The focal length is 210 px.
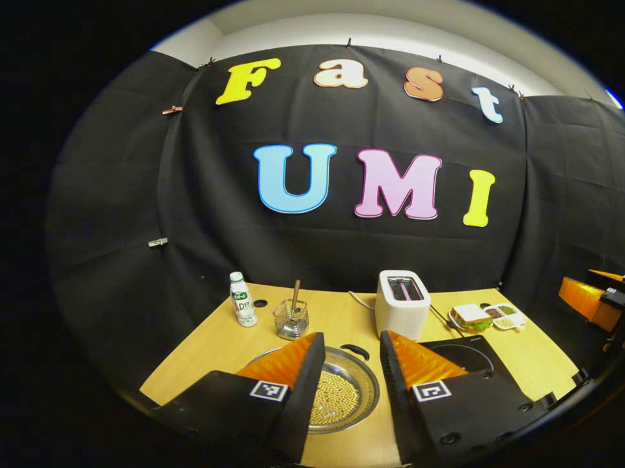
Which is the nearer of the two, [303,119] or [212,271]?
[303,119]

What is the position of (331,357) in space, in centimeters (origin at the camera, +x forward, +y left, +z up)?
(40.6, -2.6, -32.2)

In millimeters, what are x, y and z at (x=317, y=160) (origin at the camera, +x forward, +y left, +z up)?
(781, -8, 326)

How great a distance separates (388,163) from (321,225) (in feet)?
1.27

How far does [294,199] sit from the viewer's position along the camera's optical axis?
0.83 metres

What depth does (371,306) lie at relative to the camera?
2.257 ft

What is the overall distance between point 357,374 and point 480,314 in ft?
1.39

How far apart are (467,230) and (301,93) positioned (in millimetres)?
1009

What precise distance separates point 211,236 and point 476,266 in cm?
125.9

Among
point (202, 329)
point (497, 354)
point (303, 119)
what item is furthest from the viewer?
point (303, 119)

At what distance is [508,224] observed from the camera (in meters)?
0.70

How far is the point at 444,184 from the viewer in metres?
0.73

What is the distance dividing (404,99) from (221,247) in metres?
1.09

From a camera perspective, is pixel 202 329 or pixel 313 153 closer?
pixel 202 329

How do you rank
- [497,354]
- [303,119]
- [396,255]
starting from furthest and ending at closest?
[396,255] → [303,119] → [497,354]

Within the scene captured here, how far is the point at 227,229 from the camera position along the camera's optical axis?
865 mm

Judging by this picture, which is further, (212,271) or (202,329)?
(212,271)

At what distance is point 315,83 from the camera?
0.69 meters

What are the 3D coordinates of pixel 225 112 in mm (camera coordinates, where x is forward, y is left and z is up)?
(755, 445, 628)

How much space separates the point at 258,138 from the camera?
0.78m

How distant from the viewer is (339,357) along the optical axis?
39.8 cm

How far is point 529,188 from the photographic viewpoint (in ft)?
1.95

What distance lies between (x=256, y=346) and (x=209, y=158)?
0.85 m
